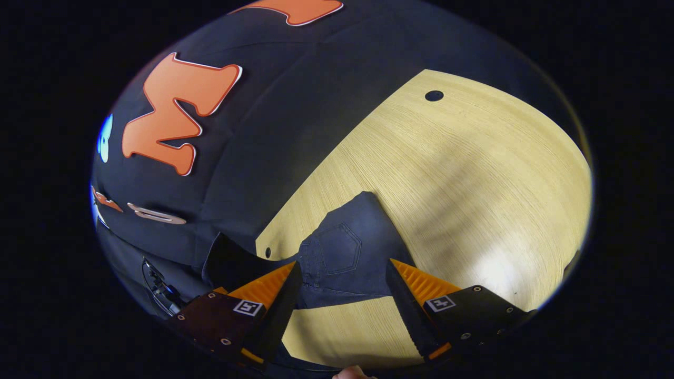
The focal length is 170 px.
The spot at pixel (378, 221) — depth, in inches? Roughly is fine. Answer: ~12in.
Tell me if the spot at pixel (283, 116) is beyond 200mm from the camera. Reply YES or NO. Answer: YES.
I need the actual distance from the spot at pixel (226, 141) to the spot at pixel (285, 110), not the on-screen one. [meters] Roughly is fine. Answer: ~0.18m.
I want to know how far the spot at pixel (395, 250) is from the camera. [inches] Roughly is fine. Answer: ~10in.
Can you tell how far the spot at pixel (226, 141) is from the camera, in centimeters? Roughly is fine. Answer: ~34cm.
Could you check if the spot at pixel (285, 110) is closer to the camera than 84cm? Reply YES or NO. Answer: YES.
